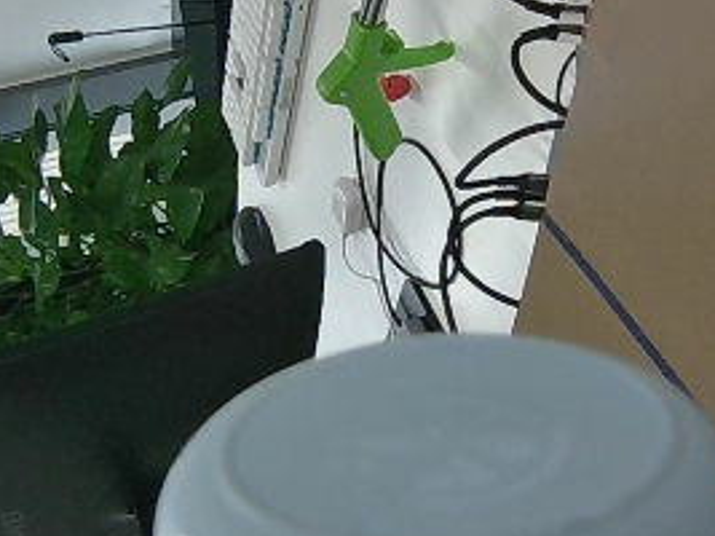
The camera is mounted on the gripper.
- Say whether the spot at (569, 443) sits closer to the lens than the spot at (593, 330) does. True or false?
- true
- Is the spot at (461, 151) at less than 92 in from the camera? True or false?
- true
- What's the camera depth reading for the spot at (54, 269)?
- 117.3 in
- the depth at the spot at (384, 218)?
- 47.1 in
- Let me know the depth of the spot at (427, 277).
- 44.9 in
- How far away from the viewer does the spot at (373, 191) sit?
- 47.1 in
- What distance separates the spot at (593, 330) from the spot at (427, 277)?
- 15.7 in
